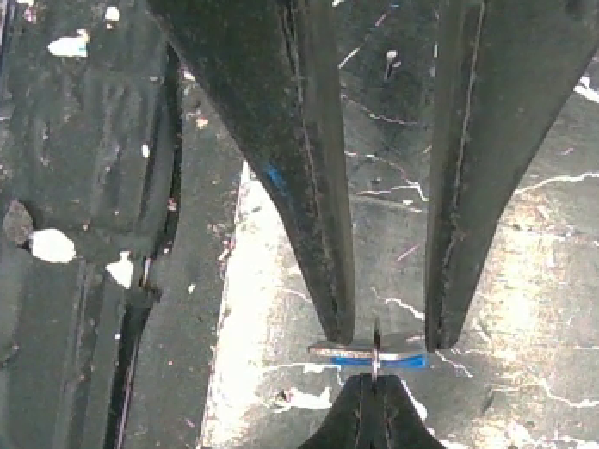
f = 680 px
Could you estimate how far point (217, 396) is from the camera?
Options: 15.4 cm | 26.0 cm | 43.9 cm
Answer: 26.0 cm
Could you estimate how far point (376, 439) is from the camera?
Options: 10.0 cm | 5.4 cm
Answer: 10.0 cm
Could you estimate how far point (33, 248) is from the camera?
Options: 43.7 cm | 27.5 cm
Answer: 27.5 cm
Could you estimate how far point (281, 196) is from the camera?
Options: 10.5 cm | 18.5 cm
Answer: 10.5 cm
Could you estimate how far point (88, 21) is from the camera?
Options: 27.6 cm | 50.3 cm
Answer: 27.6 cm
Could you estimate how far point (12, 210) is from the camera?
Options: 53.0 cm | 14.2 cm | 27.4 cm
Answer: 27.4 cm
